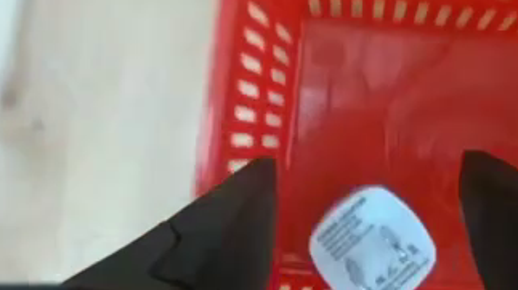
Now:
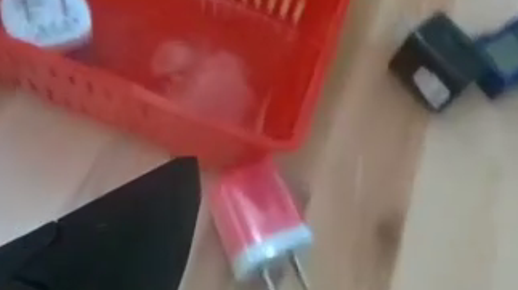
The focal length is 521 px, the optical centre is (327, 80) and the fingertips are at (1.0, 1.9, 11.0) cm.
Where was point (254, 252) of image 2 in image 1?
out of view
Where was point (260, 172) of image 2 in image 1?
out of view
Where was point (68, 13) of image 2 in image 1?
[399, 243]
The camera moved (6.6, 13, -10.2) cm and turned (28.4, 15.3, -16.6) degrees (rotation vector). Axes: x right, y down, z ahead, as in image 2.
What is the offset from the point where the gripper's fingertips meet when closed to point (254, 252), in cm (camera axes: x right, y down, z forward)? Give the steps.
Same point in image 1: out of view, so can't triangulate
Depth by eye ≈ 18.5 cm
Right of the camera = (x − centre x) × depth / focal length = (254 − 327) × 18.5 / 521 = -2.6 cm
Down from the camera = (y − centre y) × depth / focal length = (252 − 80) × 18.5 / 521 = 6.1 cm
From the fingertips = (right, down, depth) − fingertips = (-2.6, 6.1, 18.5) − (1.0, 1.9, 11.0) = (-3.6, 4.2, 7.5) cm
Is that point where the fingertips would close? no
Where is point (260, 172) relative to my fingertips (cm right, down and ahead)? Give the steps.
Same point in image 1: out of view, so can't triangulate
Depth by eye ≈ 19.9 cm
Right of the camera = (x − centre x) × depth / focal length = (260 − 327) × 19.9 / 521 = -2.6 cm
Down from the camera = (y − centre y) × depth / focal length = (172 − 80) × 19.9 / 521 = 3.5 cm
From the fingertips = (right, down, depth) − fingertips = (-2.6, 3.5, 19.9) − (1.0, 1.9, 11.0) = (-3.6, 1.6, 8.9) cm
Is that point where the fingertips would close? no
